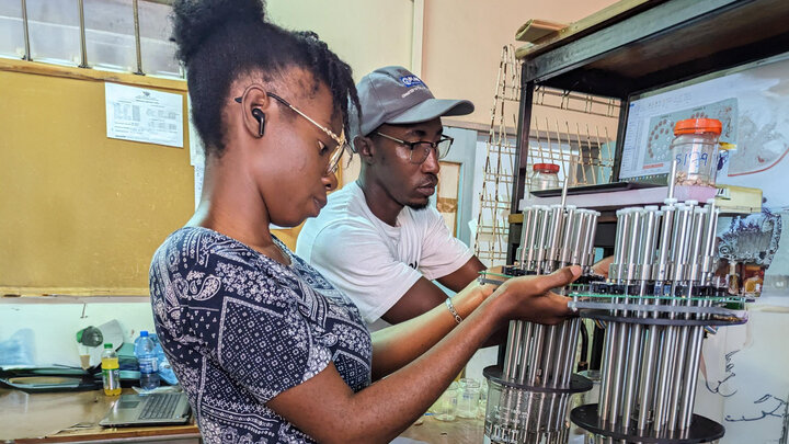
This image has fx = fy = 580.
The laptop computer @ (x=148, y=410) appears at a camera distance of 6 ft.
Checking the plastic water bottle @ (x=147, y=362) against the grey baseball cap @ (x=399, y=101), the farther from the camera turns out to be the plastic water bottle.
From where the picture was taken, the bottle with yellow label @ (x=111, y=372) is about 6 ft away.
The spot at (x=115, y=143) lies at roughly 7 ft from the camera.
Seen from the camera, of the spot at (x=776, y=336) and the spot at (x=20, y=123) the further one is the spot at (x=20, y=123).
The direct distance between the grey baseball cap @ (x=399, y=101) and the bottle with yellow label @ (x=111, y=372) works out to 4 ft.
